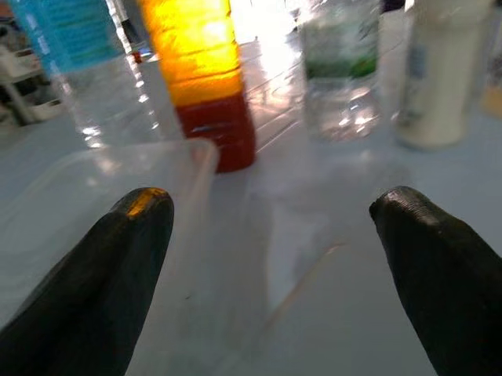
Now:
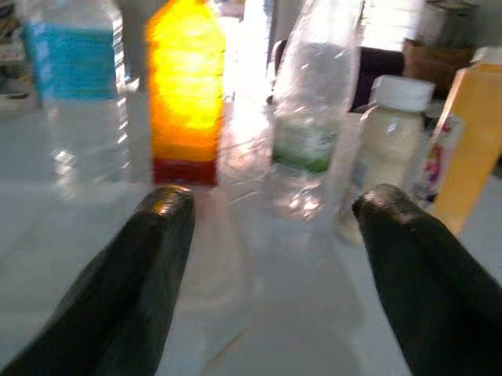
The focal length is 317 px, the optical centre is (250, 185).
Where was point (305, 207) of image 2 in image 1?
[357, 122]
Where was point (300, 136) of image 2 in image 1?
[334, 36]
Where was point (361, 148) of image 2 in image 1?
[413, 27]
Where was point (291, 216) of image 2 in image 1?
[342, 137]
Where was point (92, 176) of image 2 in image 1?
[125, 144]
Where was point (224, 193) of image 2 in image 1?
[264, 132]
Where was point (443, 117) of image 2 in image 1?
out of view
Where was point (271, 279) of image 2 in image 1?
[329, 207]
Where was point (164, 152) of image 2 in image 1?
[185, 99]
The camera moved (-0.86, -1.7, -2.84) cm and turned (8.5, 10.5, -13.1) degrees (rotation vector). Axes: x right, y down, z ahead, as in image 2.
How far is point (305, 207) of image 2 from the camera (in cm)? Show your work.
Same point in image 1: (357, 122)
Lens distortion: small
Without the rotation = (357, 122) rotated by (-8.5, -10.5, 13.1) degrees = (300, 189)
Shift in y = 189 - 207 = -18 px
Pixels from centre = 189 - 185 = 4 px
Depth = (focal length × move down - pixels from centre × move ahead) / shift = (317 × (-1.7) - 4 × (-2.84)) / (-18) = (-538.9 - (-11.36)) / (-18) = -527.54 / (-18) = 29.3 cm
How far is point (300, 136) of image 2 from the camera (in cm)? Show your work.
Same point in image 1: (334, 36)
Lens distortion: small
Without the rotation = (334, 36) rotated by (-8.5, -10.5, 13.1) degrees = (295, 108)
Shift in y = 108 - 136 = -28 px
Pixels from centre = 108 - 185 = -77 px
Depth = (focal length × move down - pixels from centre × move ahead) / shift = (317 × (-1.7) - (-77) × (-2.84)) / (-28) = (-538.9 - 218.68) / (-28) = -757.58 / (-28) = 27.1 cm
